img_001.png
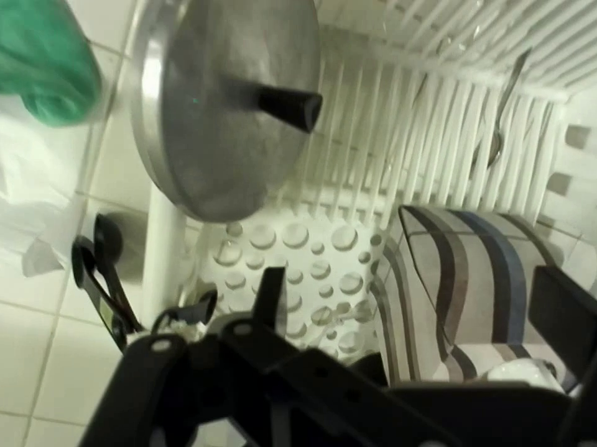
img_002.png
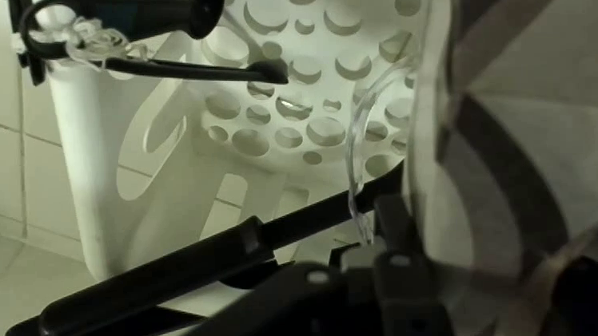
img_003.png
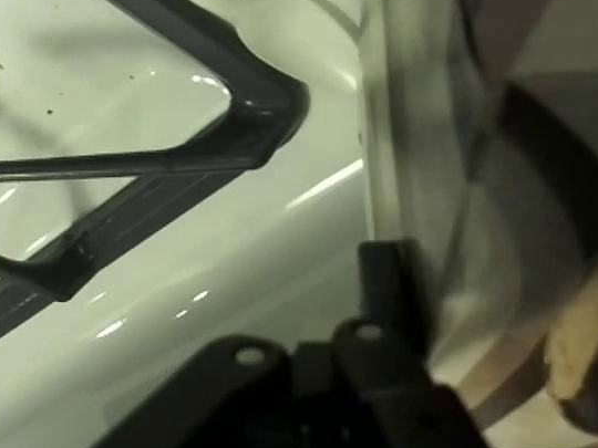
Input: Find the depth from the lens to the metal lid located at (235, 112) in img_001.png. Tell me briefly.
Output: Approximately 23.9 cm.
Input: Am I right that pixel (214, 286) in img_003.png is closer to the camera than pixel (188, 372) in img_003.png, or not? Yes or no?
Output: No
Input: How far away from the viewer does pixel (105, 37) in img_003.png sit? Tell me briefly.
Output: 28.7 cm, roughly.
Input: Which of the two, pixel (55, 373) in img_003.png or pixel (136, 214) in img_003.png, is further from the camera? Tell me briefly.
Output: Looks like pixel (55, 373) in img_003.png.
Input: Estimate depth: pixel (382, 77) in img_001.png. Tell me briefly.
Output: The camera is 37.5 cm from pixel (382, 77) in img_001.png.
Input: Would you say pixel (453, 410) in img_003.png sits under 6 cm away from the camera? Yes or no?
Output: No
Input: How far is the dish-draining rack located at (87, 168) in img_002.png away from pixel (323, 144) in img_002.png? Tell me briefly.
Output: ~16.1 cm
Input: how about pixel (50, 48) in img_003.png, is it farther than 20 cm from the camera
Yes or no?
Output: Yes
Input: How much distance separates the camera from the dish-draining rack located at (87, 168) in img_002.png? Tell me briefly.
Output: That's 28.1 cm.
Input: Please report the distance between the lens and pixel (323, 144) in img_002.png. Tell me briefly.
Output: The camera is 39.1 cm from pixel (323, 144) in img_002.png.
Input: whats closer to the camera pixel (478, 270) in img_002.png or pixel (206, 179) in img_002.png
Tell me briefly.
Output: That's pixel (478, 270) in img_002.png.
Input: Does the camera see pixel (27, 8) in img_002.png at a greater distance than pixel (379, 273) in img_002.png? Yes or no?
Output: Yes
